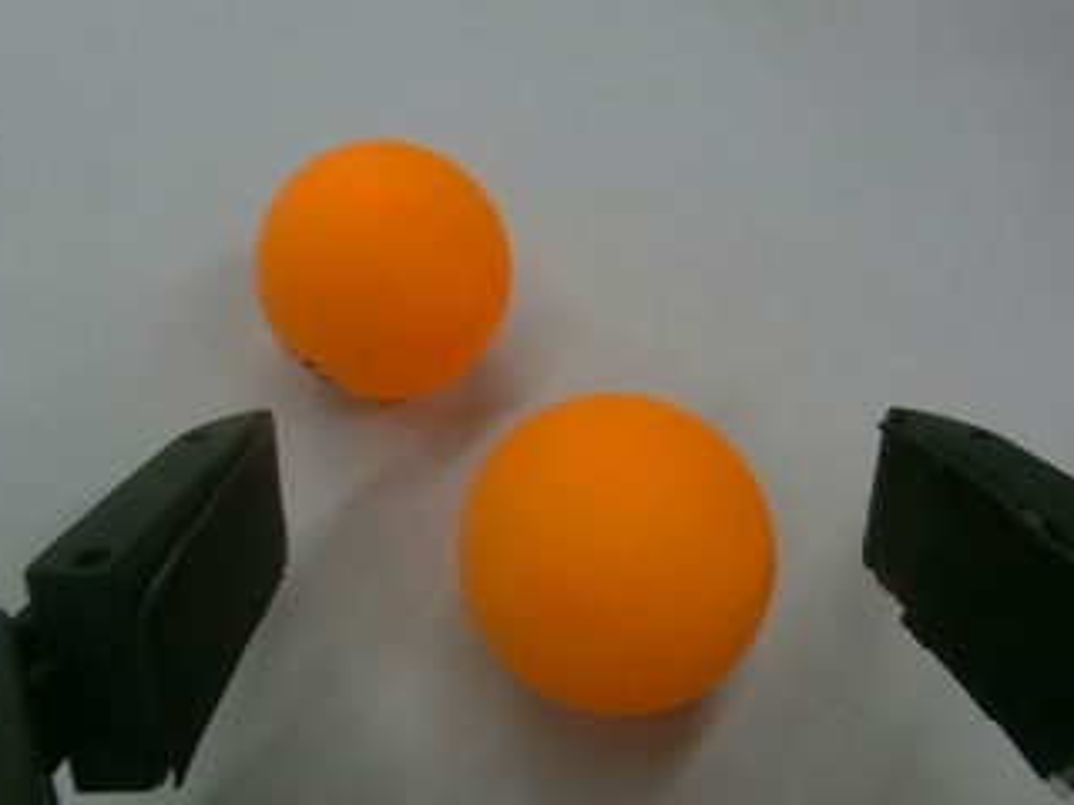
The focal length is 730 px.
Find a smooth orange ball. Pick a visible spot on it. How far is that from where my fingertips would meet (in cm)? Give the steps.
Where the fingertips would meet: pixel (562, 451), depth: about 11.4 cm
Smooth orange ball: pixel (615, 524), depth: about 8.0 cm
Forward = object depth - fingertip depth = 8.0 - 11.4 = -3.4 cm
Right of the fingertips: about 0.3 cm
Down from the fingertips: about 0.6 cm
Total distance = sqrt(forward^2 + right^2 + down^2) = sqrt((-3.4)^2 + 0.3^2 + 0.6^2) = 3.5 cm
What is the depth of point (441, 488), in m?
0.12
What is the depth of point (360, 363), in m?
0.11
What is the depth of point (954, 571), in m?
0.08
